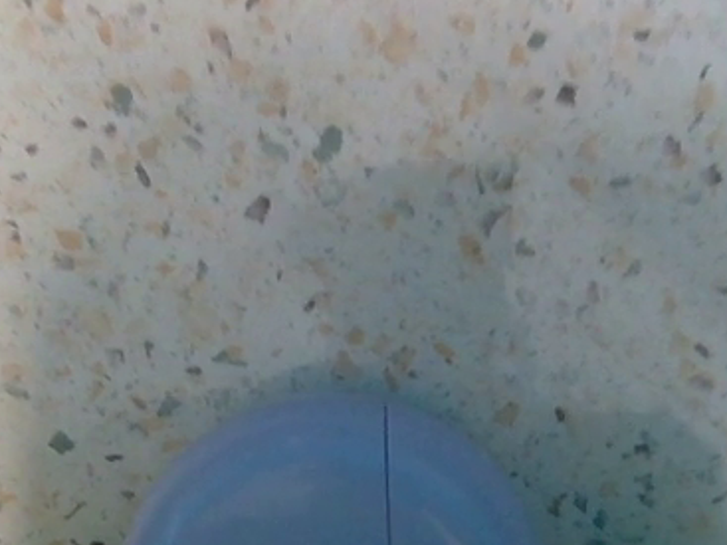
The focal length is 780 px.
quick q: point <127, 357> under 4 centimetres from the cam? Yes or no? no
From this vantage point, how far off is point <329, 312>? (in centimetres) 9.8
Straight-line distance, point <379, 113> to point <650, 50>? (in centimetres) 3.4
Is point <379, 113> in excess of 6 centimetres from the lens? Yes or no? yes
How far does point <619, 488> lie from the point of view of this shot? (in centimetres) 9.7
